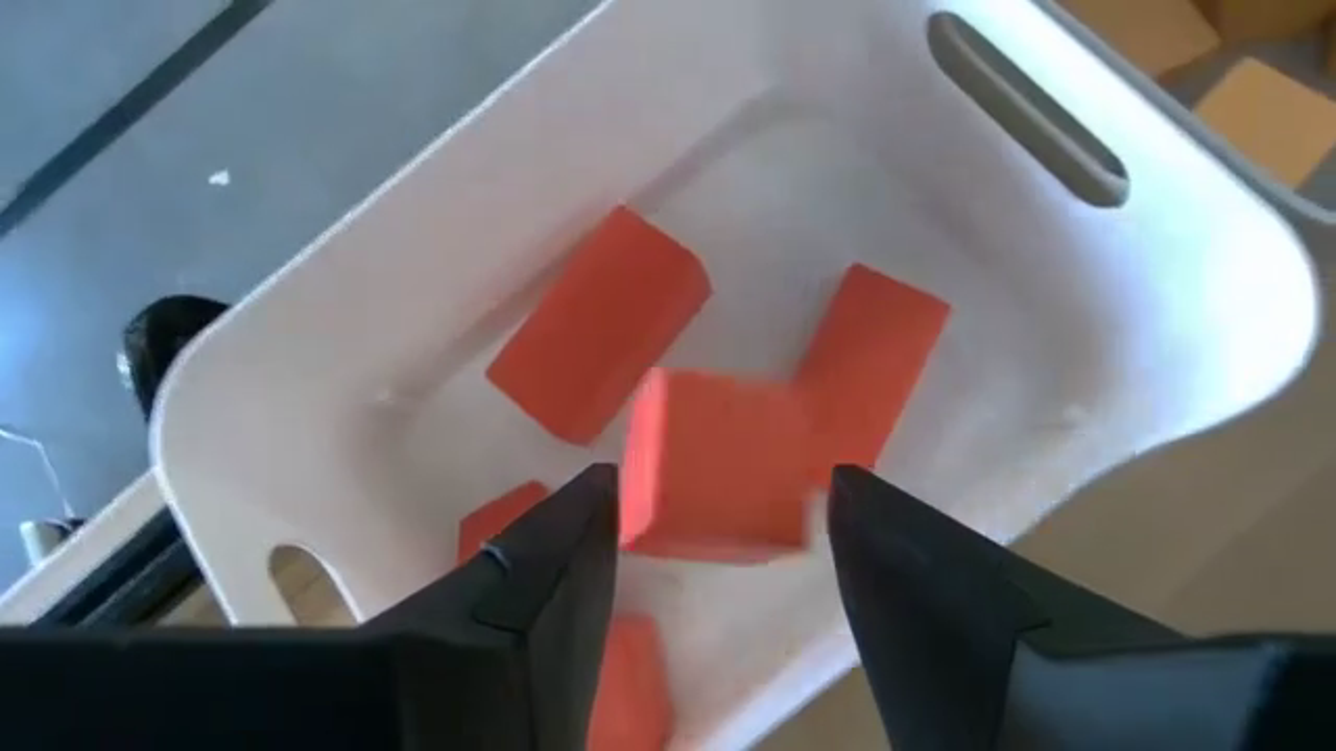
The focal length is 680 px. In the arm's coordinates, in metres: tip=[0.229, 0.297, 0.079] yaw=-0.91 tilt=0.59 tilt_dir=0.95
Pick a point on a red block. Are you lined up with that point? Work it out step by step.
Red block: at (884, 322)
Where the gripper would land: (766, 511)
Gap right in the picture ~ 0.034 m
Gap up in the picture ~ 0.050 m
Picture right, in the arm's axes = (cos(yaw), sin(yaw)) = (cos(-0.91), sin(-0.91)) = (0.614, -0.790)
Picture up, in the arm's axes = (-sin(yaw), cos(yaw)) = (0.790, 0.614)
Move = gap right * picture right + gap up * picture up = 0.034 * (0.614, -0.790) + 0.050 * (0.790, 0.614) = (0.060, 0.004) m
Target = tip + move = (0.229, 0.297) + (0.060, 0.004) = (0.289, 0.301) m
Length of the move = sqrt(0.060**2 + 0.004**2) = 0.060 m
Lined up (within 0.02 m)? 0.060 >= 0.02, so no
